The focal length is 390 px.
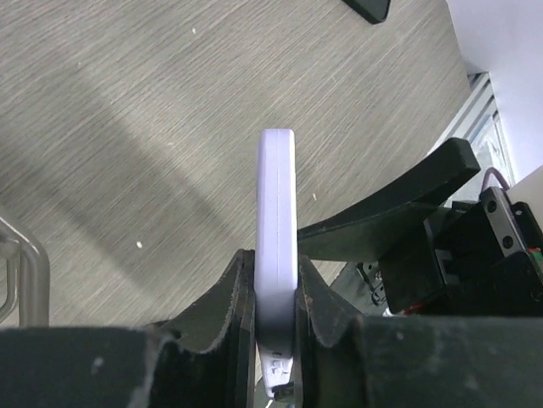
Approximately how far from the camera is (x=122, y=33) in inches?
10.88

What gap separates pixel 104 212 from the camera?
0.920 feet

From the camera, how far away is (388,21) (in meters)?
0.453

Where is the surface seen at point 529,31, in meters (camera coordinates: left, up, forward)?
(-0.359, 0.240, 0.528)

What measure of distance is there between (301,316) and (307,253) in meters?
0.150

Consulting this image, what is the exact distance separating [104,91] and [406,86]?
0.363 meters

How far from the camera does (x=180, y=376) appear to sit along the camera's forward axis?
0.041 meters

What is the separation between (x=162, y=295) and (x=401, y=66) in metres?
0.383

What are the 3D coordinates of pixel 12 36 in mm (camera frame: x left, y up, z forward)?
(157, 102, 239)

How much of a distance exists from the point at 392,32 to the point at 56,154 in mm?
389

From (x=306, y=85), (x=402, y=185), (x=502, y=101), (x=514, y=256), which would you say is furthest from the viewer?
(x=502, y=101)

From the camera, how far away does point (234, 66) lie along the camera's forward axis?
1.095 ft

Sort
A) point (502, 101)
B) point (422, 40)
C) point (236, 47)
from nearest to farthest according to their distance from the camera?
point (236, 47), point (422, 40), point (502, 101)

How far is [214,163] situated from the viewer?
33.1 centimetres

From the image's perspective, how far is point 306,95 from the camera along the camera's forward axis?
1.269ft

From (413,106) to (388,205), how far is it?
343 millimetres

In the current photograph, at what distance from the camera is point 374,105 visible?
0.451 m

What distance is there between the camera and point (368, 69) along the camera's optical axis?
1.441ft

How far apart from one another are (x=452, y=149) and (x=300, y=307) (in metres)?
0.141

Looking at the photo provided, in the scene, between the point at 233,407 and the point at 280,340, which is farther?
the point at 280,340

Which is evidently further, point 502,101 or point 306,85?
point 502,101

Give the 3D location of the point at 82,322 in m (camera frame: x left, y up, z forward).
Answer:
(0.135, -0.085, 0.278)
